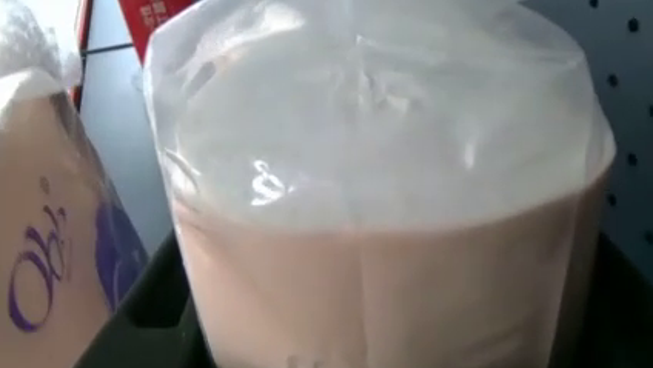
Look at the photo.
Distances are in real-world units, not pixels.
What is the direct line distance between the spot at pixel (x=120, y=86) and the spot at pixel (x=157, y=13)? approx. 98 mm
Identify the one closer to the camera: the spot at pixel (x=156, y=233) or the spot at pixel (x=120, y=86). the spot at pixel (x=156, y=233)
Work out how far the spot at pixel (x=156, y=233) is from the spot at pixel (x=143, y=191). approx. 50 mm
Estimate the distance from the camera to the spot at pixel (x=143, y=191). approx. 381 mm
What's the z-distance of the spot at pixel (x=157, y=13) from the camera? approx. 436 mm
